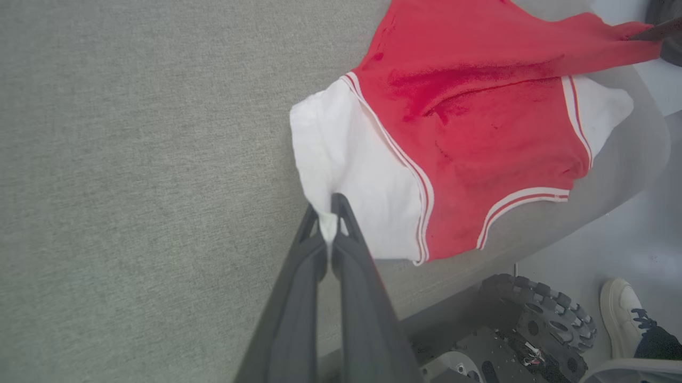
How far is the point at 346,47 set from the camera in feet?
0.834

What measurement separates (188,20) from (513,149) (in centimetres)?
33.8

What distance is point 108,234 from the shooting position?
0.167m

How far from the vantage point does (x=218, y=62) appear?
217mm

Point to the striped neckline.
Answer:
(522, 199)

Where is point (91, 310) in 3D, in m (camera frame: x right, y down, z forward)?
(-0.156, 0.081, 0.155)

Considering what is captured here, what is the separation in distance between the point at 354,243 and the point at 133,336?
177 mm

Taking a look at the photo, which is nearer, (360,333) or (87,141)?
(360,333)

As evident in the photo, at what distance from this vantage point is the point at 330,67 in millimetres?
242

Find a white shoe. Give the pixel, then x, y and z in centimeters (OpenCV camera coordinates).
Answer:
(621, 314), at (78.0, 36.7, 67.3)

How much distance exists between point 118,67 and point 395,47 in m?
0.244

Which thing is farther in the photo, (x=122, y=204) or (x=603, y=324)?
(x=603, y=324)

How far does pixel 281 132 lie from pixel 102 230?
13.9 centimetres

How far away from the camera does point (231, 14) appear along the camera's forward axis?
23.6cm

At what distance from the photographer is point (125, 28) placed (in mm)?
209

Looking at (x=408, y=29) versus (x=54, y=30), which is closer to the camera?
(x=54, y=30)

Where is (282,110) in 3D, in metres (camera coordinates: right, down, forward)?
(-0.048, -0.060, 0.218)

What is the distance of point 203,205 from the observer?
0.185 metres

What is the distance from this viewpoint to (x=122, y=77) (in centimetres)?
19.5
